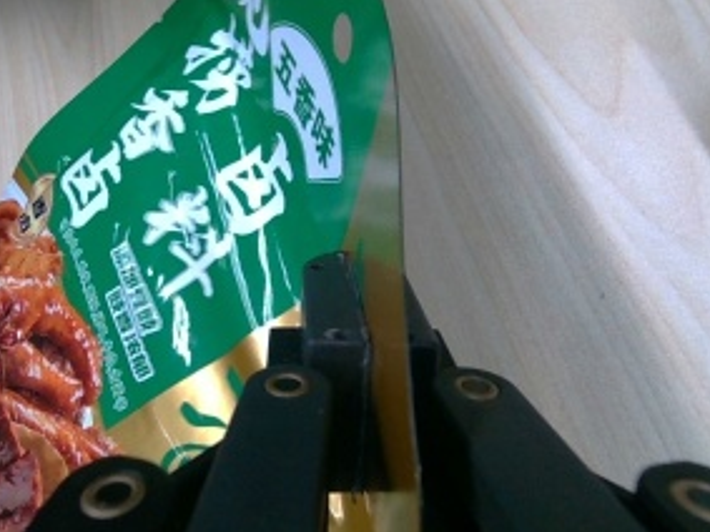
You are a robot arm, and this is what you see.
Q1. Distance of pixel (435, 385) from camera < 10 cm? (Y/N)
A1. Y

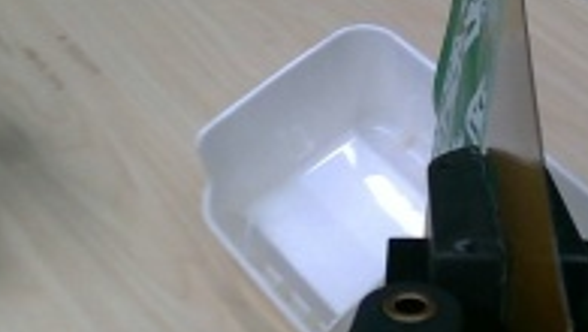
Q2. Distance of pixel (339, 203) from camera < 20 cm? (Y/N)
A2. N

